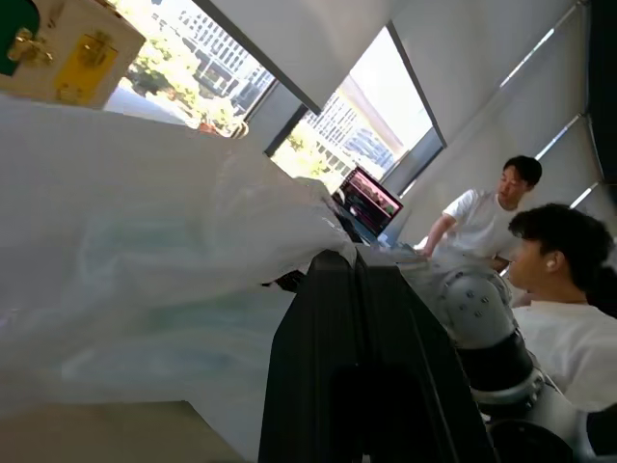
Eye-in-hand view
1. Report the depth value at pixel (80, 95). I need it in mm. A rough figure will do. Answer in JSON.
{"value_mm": 462}
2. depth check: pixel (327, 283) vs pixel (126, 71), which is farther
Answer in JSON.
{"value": "pixel (126, 71)"}
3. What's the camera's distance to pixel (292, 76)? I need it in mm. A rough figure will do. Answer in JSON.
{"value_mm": 1278}
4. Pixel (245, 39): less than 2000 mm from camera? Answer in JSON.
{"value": true}
